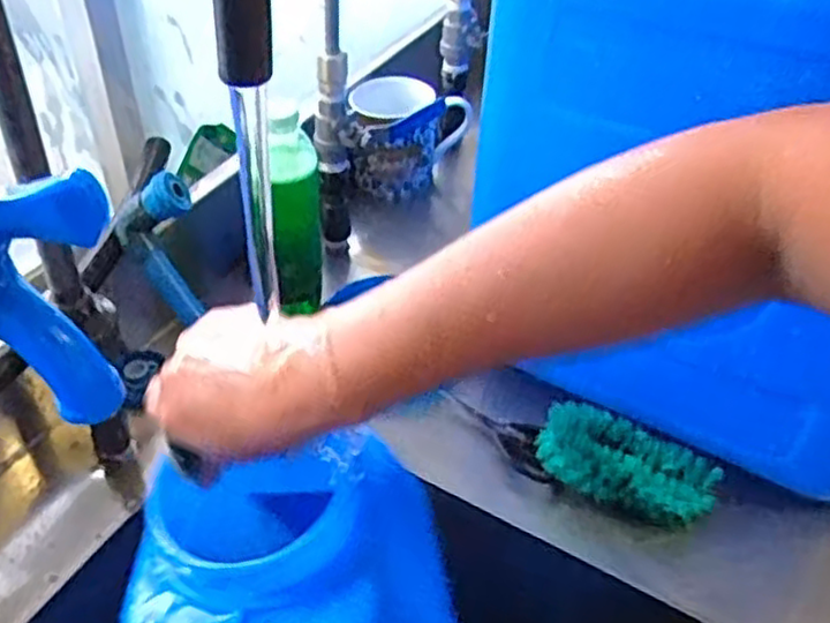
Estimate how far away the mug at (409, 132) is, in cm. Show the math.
Endpoints: (398, 75), (398, 205)
Real size ≈ 13.8 cm
Size in pixels = 205 - 75 = 130 px
Focal length ≈ 820 px
Distance from the camera = focal length × real size / size in pixels = 820 × 13.8 / 130 = 87.0 cm
